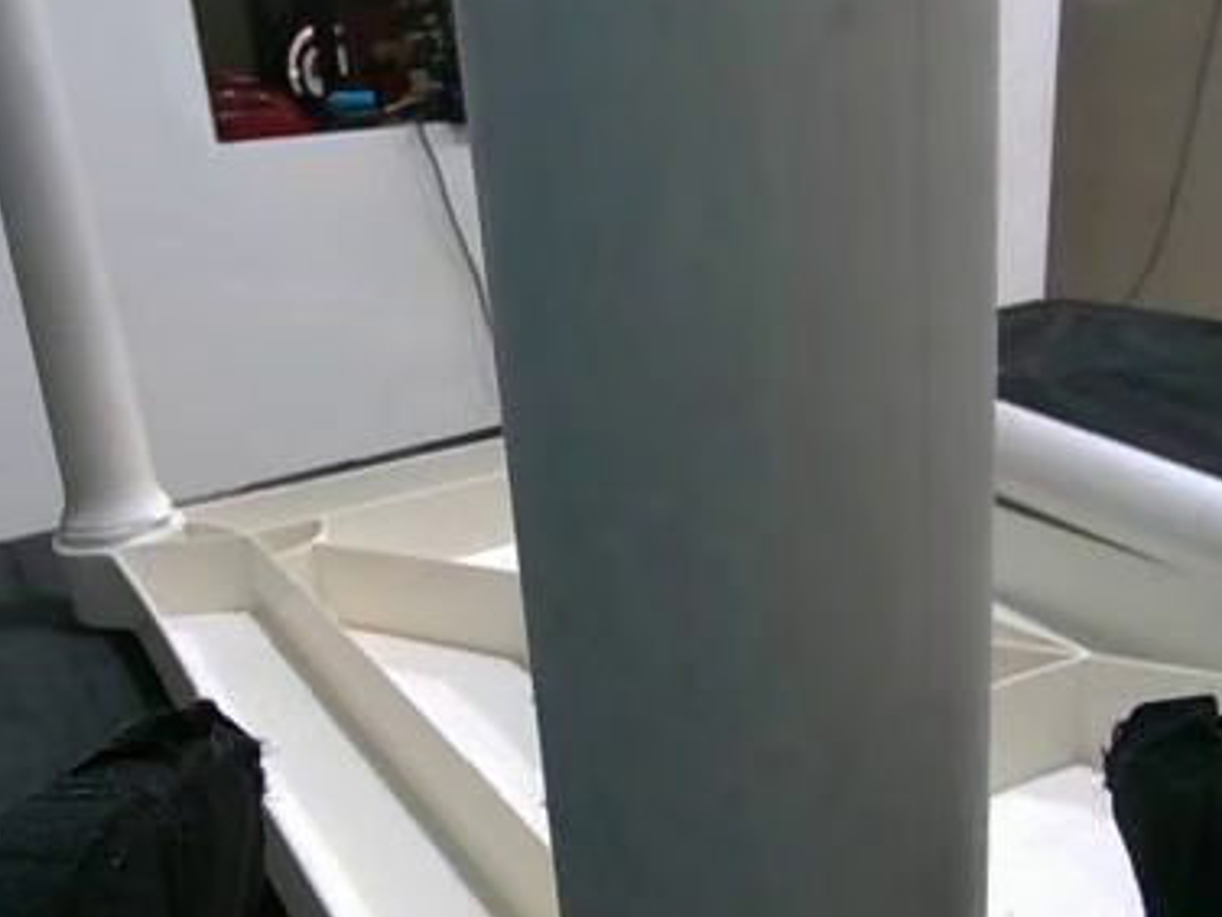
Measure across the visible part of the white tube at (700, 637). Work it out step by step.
Real size: about 3.4 cm
Opposite edges: (531, 637), (986, 637)
Size in the image = 986 - 531 = 455 px
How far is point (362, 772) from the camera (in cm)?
32.4
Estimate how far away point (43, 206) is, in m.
0.51
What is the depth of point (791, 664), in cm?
8.5
